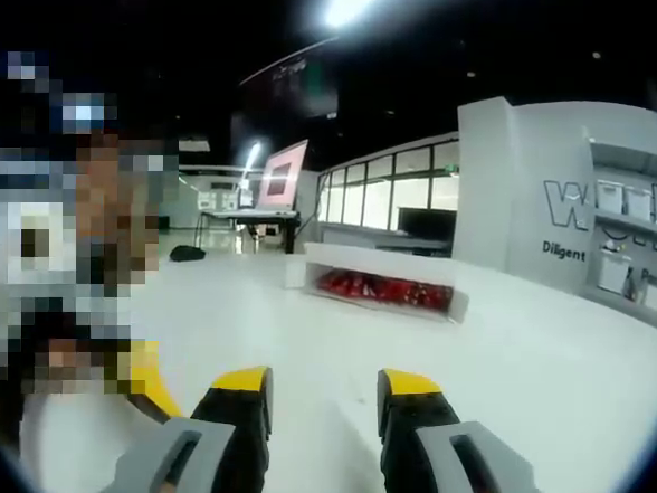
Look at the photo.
Along the camera's viewing axis, the spot at pixel (192,159) is 4.32 metres out.
Between the spot at pixel (477,326) and the spot at pixel (367,220), the object deeper in the scene is the spot at pixel (367,220).
Out of the spot at pixel (353,76) and the spot at pixel (356,410), the one further from the camera is the spot at pixel (353,76).
The camera is separated from the spot at pixel (390,154) by 4.19 metres.
Looking through the camera, the spot at pixel (474,233) is about 2.17 metres away.
Measured point to point, the spot at pixel (474,233) and the spot at pixel (390,154) are 2.61 metres apart.
Going straight from the spot at pixel (356,410) to the spot at pixel (192,159) covers 5.56 metres.
